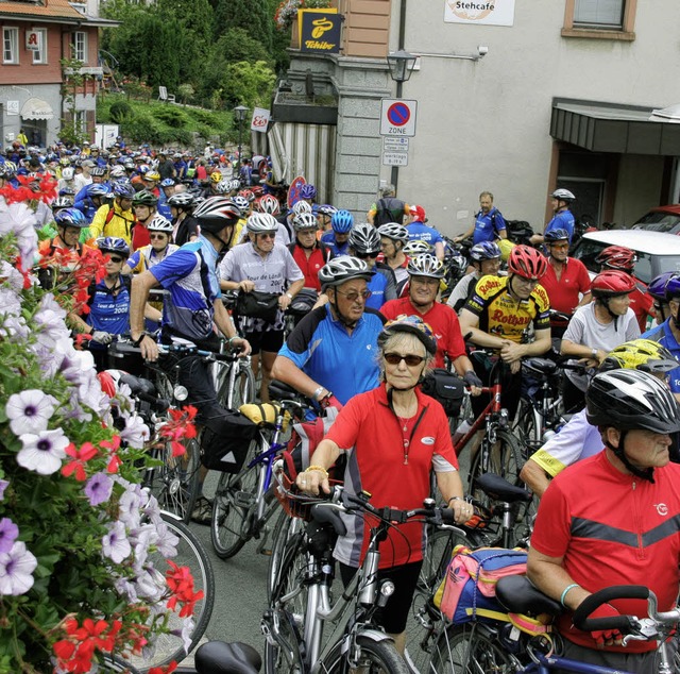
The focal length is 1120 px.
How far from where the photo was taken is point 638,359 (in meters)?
5.33

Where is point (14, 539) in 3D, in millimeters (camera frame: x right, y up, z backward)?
(-701, -436, -2414)

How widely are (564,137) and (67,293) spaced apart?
18656mm

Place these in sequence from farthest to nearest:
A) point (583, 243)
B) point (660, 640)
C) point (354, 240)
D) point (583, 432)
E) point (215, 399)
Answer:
point (583, 243)
point (354, 240)
point (215, 399)
point (583, 432)
point (660, 640)

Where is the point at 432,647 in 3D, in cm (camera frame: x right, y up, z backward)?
(40, -134, -483)

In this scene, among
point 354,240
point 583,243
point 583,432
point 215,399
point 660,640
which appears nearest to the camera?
point 660,640

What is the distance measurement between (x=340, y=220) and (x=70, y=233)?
110 inches

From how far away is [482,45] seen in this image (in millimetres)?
22016

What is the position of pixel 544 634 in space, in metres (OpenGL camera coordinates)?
(0.73, -1.05, -3.98)

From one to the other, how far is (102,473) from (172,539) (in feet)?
2.15

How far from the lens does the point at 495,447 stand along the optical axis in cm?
791

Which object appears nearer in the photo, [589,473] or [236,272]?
[589,473]

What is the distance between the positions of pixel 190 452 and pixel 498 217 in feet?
37.0

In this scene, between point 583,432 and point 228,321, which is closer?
point 583,432

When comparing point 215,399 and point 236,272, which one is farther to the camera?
point 236,272

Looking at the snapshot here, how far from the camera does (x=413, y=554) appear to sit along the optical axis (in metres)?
5.14

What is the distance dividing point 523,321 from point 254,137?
2897 centimetres

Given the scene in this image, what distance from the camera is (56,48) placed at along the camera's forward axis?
210 ft

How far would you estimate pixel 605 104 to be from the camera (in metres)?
22.4

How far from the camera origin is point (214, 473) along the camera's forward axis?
29.8 ft

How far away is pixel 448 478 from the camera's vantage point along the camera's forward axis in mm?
5027

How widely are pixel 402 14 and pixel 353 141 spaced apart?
264cm

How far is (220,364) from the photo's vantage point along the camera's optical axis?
9.13 metres
